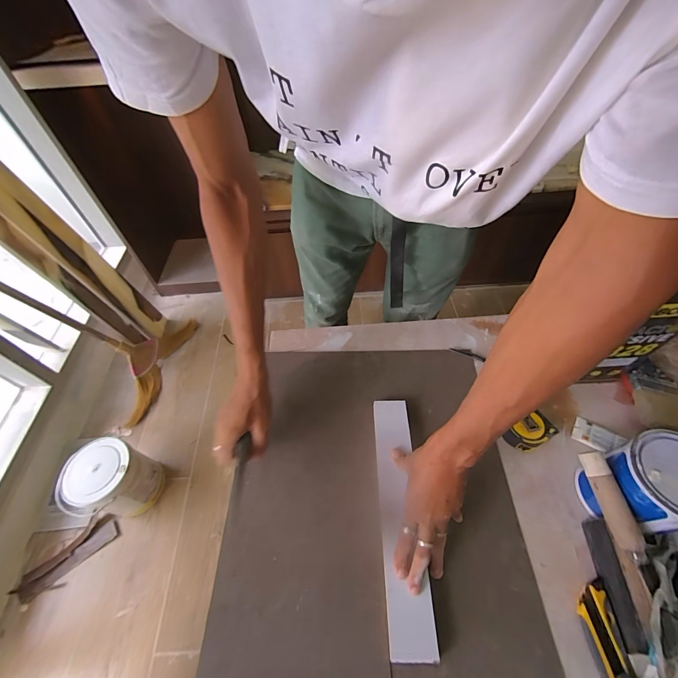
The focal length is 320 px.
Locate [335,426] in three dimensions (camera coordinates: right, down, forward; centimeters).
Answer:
(-0.6, 14.6, 53.5)

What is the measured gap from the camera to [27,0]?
889 millimetres

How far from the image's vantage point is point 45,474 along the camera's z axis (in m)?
1.03

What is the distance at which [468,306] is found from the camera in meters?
1.38

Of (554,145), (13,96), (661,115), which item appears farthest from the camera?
(13,96)

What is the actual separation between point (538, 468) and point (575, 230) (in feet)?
1.35

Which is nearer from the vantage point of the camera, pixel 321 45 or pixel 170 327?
pixel 321 45

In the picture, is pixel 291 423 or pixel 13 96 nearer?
pixel 291 423

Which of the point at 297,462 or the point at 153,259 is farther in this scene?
the point at 153,259

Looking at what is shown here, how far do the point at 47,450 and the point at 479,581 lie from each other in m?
1.29

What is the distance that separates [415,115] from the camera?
0.19 meters

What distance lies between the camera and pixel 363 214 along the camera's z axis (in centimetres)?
50.9

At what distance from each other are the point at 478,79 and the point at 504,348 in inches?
7.16

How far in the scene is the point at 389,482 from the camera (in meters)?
0.47

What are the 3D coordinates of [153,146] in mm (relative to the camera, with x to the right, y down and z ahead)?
(-819, -851, 1412)

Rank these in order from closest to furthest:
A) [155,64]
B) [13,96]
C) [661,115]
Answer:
[661,115], [155,64], [13,96]

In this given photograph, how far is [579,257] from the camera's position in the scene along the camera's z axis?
0.20 metres

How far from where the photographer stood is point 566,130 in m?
0.18

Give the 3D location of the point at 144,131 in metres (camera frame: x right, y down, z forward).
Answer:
(-0.835, -0.891, 1.372)

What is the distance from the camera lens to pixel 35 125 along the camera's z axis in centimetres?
125.7

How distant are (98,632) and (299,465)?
84.8cm

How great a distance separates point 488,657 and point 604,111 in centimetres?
52.5

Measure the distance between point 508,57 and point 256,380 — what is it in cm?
39.0
